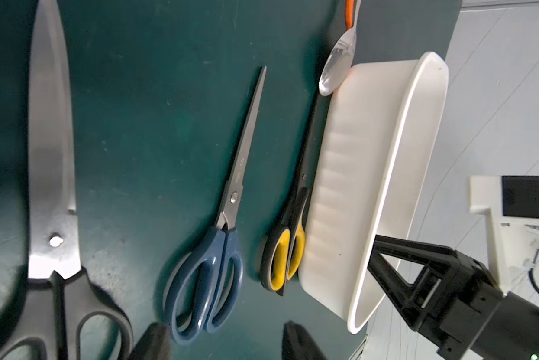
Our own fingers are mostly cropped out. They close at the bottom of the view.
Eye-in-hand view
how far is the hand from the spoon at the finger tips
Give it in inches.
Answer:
8.5
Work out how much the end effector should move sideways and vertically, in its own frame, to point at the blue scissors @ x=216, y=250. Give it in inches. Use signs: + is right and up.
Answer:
-0.3, -1.2
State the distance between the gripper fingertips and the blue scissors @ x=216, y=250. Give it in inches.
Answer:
3.3
